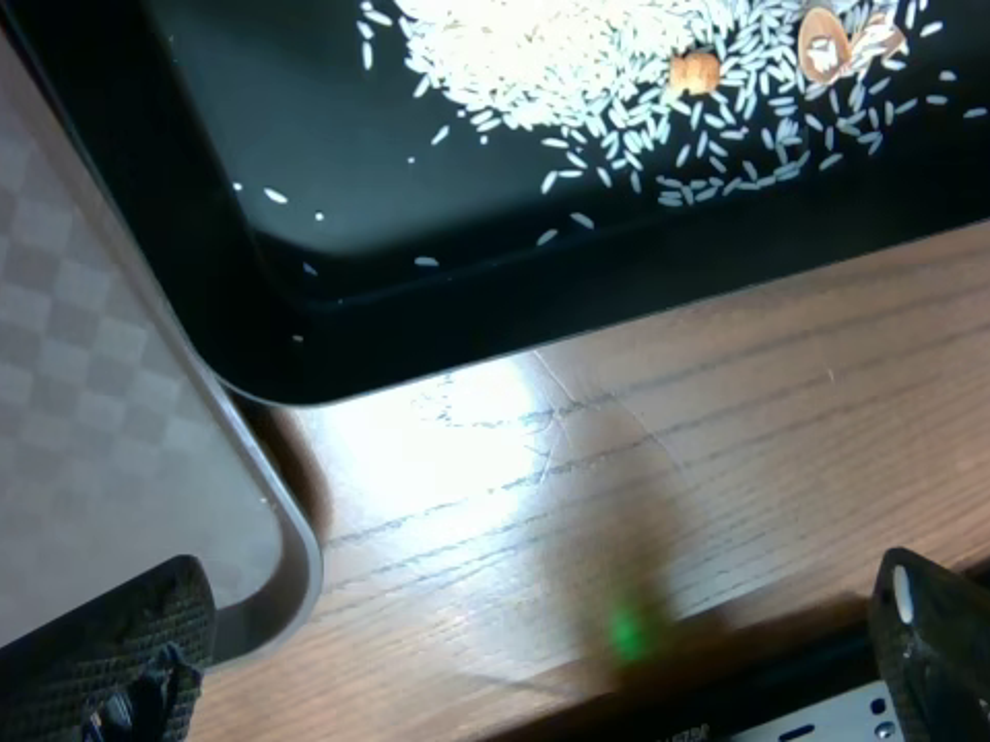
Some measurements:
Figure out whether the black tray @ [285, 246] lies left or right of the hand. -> left
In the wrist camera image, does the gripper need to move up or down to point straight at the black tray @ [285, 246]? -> up
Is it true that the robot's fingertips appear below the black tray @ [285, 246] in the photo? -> yes
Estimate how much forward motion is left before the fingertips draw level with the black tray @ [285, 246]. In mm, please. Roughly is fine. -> 109
